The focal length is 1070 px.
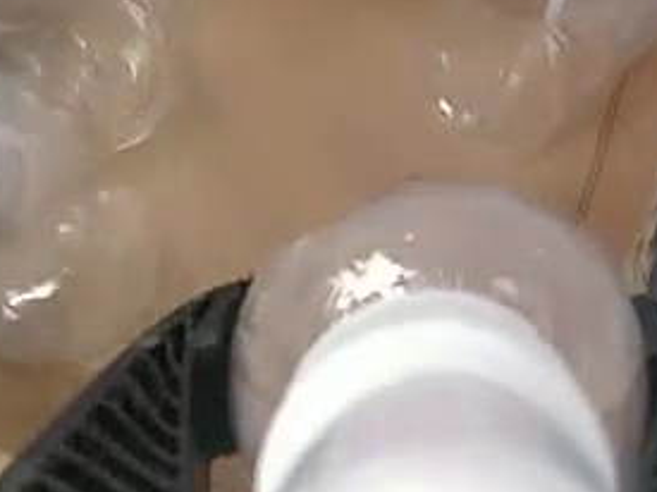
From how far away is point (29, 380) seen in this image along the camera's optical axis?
9.46 inches

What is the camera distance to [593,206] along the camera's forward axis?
247 millimetres

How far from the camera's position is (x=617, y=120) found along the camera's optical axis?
0.823 feet

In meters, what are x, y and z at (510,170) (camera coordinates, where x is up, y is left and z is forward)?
(0.018, -0.043, 0.254)

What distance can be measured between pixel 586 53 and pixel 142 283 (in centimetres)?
11.1

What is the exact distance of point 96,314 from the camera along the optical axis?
0.234 meters

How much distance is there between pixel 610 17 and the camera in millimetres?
174

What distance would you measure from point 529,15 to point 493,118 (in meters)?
0.057

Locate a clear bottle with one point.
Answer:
(436,323)

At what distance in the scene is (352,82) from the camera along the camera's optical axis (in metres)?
0.257

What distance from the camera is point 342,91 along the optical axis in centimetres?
25.7

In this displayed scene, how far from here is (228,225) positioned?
249 millimetres

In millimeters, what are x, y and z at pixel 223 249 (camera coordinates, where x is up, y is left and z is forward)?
(-1, 24, 248)
